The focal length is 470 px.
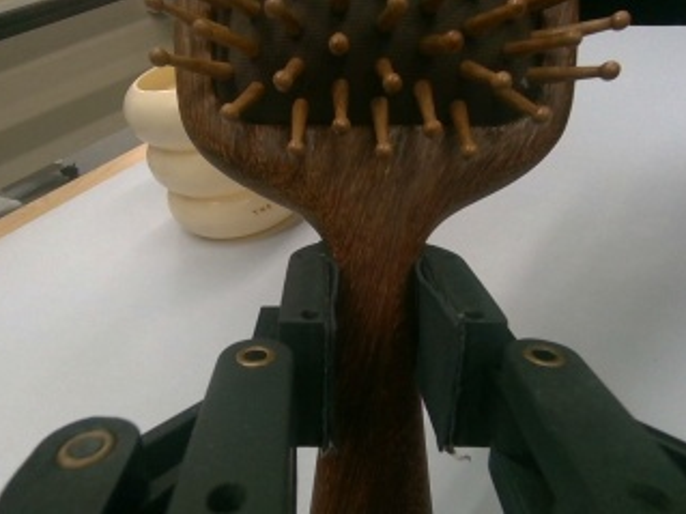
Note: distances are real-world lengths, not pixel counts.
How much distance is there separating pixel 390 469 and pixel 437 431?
0.014 meters

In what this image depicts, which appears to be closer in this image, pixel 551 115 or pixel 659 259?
pixel 551 115

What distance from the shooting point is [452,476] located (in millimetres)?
166

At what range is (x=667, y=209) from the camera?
0.832 feet

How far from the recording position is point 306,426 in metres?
0.076

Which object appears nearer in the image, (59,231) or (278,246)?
(278,246)

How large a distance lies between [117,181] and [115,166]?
3.39 inches

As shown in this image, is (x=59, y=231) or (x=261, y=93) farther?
(x=59, y=231)

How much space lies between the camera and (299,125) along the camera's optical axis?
0.082 metres

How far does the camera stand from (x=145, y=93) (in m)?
0.254

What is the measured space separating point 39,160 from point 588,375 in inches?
59.55

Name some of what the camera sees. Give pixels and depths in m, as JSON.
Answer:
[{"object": "pot", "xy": [192, 168], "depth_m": 0.266}]

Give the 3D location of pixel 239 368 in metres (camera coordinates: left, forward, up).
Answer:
(0.015, 0.066, -0.016)

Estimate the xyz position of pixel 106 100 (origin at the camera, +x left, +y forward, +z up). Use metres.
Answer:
(0.699, 1.339, 0.464)

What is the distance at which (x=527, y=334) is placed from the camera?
20.7cm

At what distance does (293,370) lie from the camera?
67mm

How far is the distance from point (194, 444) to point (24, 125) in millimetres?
1470

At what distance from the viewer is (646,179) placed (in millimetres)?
278
